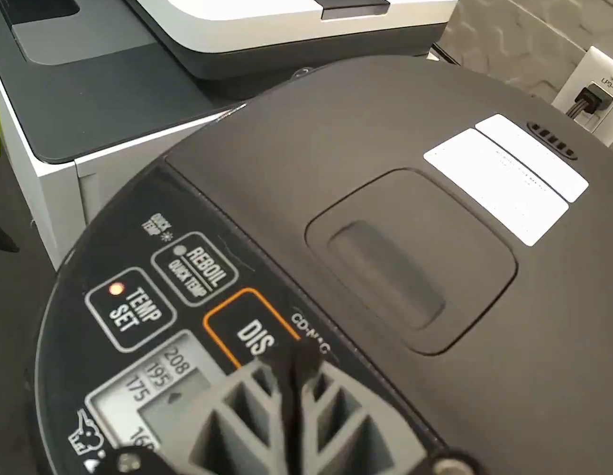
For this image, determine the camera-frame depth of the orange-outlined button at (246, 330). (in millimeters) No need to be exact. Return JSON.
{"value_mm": 123}
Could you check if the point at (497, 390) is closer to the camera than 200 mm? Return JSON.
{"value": true}
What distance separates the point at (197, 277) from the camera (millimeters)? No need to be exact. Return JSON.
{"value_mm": 131}
